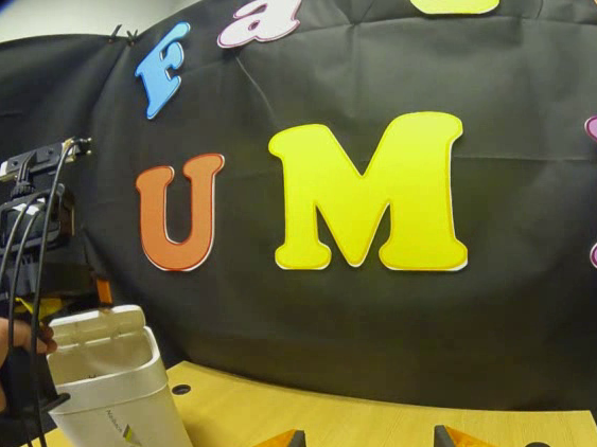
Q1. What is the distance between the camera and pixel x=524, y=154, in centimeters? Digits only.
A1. 44.1

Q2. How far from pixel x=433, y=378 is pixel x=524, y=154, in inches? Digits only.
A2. 19.5

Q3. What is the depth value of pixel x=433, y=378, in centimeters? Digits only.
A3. 54.1

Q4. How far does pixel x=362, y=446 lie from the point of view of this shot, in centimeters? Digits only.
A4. 46.6

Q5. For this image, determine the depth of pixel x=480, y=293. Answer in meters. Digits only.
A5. 0.471

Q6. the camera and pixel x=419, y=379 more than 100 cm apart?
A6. No.

